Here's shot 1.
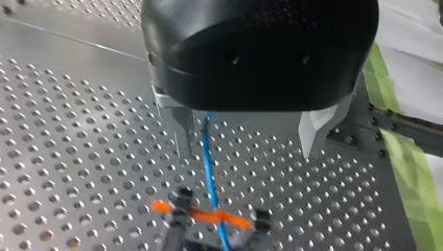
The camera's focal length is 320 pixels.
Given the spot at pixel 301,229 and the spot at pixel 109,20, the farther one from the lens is the spot at pixel 109,20.
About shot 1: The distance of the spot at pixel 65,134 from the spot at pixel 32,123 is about 31 mm.
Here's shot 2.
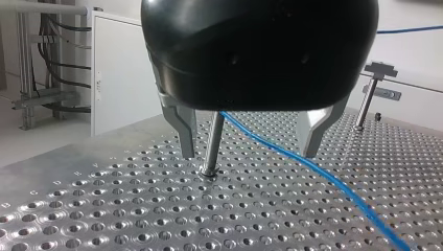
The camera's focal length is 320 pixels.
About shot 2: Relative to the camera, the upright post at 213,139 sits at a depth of 293 mm.
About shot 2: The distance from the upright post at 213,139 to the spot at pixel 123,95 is 1367 mm.
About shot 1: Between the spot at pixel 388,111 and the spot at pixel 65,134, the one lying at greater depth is the spot at pixel 388,111.
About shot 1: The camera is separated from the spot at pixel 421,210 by 349 mm.
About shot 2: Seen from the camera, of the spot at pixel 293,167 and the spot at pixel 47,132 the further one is the spot at pixel 47,132.
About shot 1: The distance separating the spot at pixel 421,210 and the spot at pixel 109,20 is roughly 455 mm.
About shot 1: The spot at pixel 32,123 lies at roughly 298 mm from the camera.
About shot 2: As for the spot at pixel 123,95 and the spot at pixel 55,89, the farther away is the spot at pixel 55,89.
